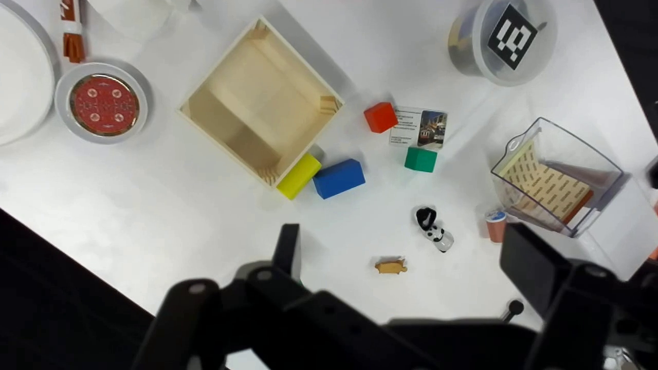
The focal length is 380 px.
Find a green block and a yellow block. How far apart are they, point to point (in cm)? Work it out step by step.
Green block: at (421, 158), depth ~ 50.2 cm
Yellow block: at (305, 170), depth ~ 46.3 cm
Gap in the image plane ~ 15.4 cm
Depth gap = 50.2 - 46.3 = 3.9 cm
Total distance = sqrt(gap in the image plane**2 + depth gap**2) = sqrt(15.4**2 + 3.9**2) = 15.9 cm
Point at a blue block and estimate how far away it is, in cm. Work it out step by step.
Location: (339, 178)
Edge pixels: (316, 187), (361, 169)
Span in the image = sqrt((361 - 316)**2 + (187 - 169)**2) = 48 px
Actual span ~ 6.2 cm
Depth = focal length * actual span / span in the image = 380 * 6.2 / 48 = 49.1 cm
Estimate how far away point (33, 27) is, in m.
0.377
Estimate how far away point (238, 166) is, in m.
0.466
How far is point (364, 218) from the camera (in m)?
0.531
